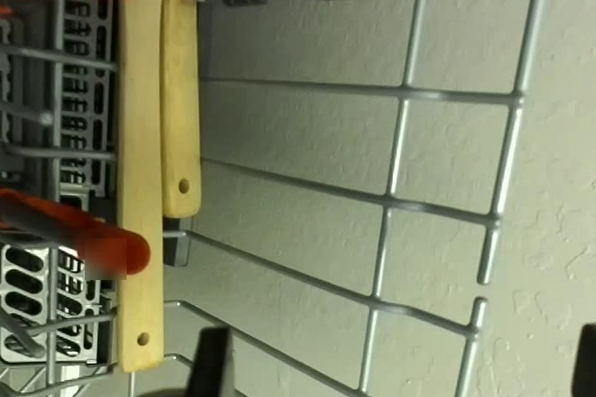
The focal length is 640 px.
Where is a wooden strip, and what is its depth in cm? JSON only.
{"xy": [141, 5], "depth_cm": 28.1}
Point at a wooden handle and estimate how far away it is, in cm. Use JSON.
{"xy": [180, 7], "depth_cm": 29.9}
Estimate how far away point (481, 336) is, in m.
0.37
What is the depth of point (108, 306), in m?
0.33
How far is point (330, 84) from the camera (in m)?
0.40
